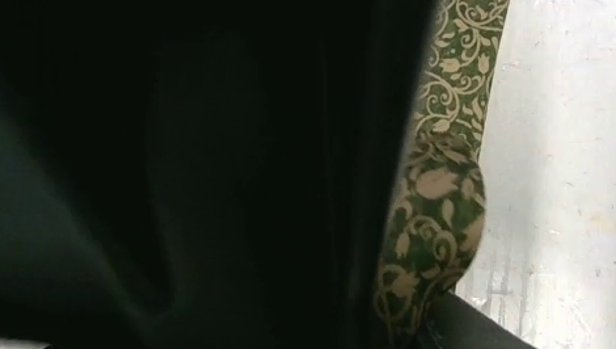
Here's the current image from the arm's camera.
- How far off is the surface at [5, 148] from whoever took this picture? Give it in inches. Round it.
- 2 inches or so.
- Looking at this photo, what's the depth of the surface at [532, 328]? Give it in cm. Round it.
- About 15 centimetres from the camera.
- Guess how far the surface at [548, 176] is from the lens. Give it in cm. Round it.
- I'd say 16 centimetres.
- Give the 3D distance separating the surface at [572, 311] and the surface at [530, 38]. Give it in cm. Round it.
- 8 centimetres or so.
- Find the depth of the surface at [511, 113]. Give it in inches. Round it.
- The depth is 6 inches.
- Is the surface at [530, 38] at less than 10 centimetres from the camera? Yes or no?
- no
